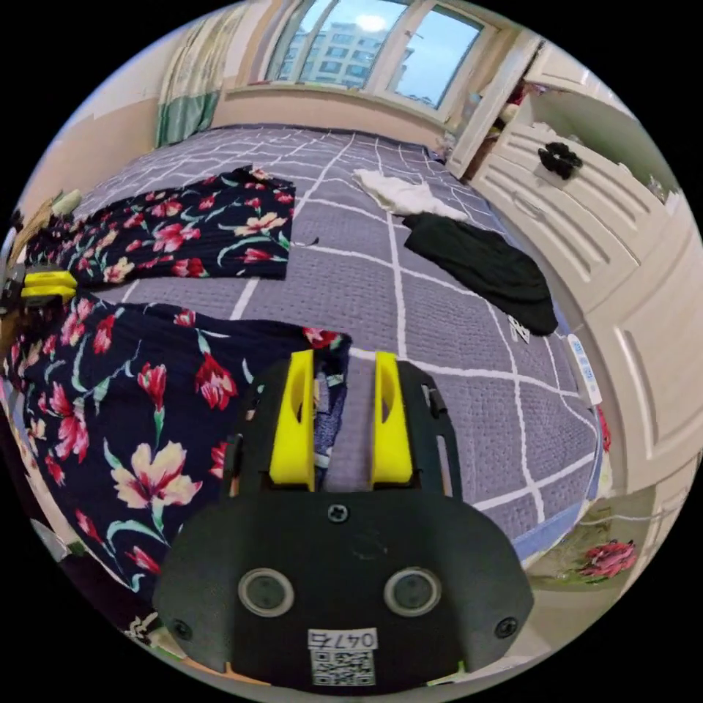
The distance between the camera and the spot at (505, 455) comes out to 0.213 m.
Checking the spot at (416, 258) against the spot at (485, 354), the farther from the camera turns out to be the spot at (416, 258).
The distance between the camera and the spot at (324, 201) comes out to 0.394 m.
